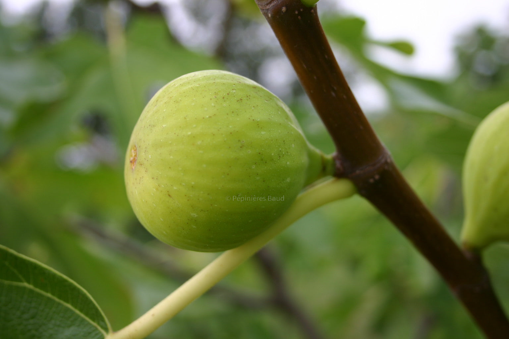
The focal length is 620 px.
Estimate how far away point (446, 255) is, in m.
0.18
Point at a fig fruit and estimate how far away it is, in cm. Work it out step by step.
Location: (216, 161)
Edges: (128, 189), (302, 134)
Size in pixels = sqrt((302 - 128)^2 + (189 - 134)^2) = 182 px
True size: about 4.5 cm
Depth = focal length * true size / size in pixels = 620 * 4.5 / 182 = 15.3 cm
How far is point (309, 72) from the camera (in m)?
0.15
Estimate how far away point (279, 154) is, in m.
0.15
